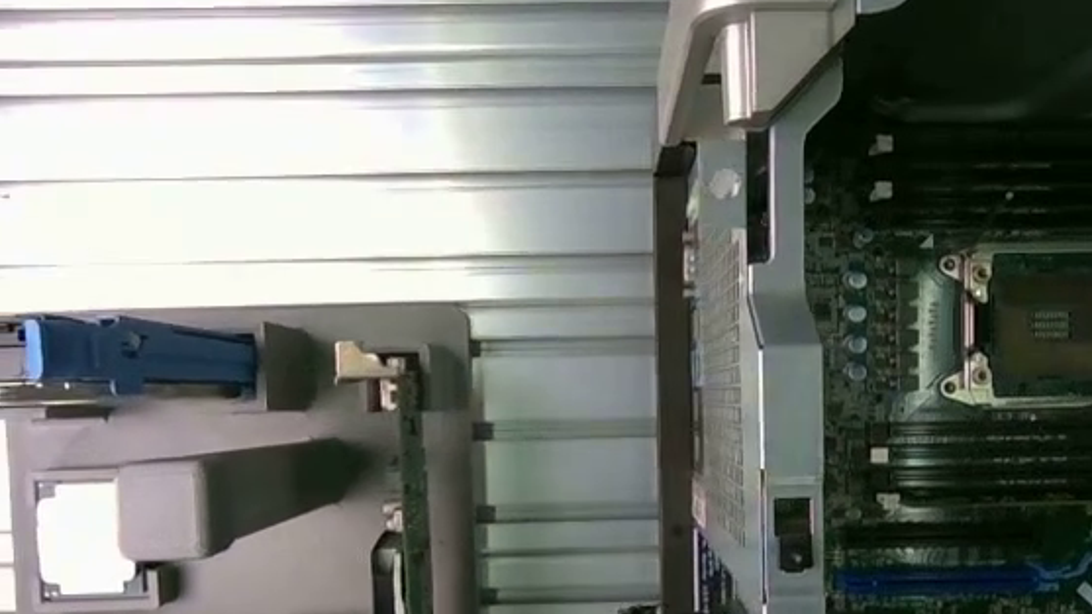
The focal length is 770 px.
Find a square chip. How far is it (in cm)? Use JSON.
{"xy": [1049, 307], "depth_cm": 35.0}
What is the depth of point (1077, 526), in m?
0.354
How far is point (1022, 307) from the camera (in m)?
0.350
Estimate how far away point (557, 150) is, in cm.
36.4
